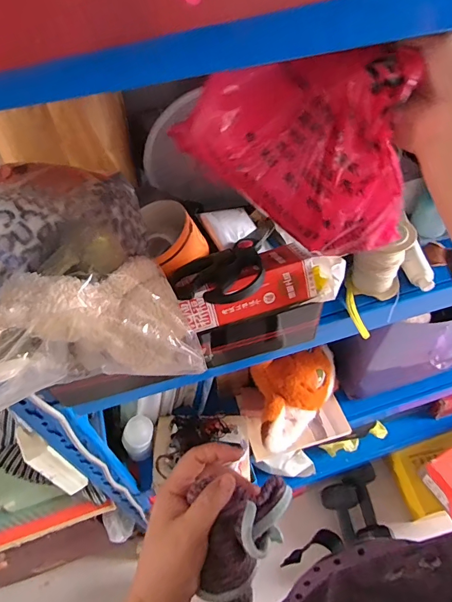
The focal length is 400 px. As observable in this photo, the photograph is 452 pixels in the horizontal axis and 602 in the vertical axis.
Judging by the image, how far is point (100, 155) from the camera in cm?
45.5

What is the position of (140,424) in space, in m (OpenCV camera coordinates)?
(-0.160, 0.229, 0.743)

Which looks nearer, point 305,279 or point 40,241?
point 40,241

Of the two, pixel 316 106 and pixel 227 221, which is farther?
pixel 227 221

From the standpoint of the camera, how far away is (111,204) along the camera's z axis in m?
0.362

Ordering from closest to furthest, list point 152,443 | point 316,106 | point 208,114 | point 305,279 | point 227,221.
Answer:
point 316,106 < point 208,114 < point 305,279 < point 227,221 < point 152,443

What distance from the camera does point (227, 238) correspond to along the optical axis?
452 mm

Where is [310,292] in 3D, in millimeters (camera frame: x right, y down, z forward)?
(86, -10, 406)

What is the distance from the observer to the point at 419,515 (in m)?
1.174

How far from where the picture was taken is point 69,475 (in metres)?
0.573

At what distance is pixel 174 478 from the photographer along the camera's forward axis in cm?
33.8

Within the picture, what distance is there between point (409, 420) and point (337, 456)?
244 millimetres

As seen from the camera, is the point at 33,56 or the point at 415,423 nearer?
the point at 33,56

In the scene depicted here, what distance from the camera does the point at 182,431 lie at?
795 millimetres

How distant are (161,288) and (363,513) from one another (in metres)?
1.188

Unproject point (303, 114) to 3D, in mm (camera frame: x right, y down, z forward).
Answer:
(60, -144, 303)

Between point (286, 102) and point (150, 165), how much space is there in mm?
267

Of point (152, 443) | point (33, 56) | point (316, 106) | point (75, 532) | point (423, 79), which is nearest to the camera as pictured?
point (33, 56)

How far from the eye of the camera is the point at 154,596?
0.304 m

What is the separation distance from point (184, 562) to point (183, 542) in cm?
1.4

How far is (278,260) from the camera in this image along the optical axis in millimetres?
406

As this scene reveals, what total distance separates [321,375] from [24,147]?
23.59 inches

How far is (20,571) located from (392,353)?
1055mm
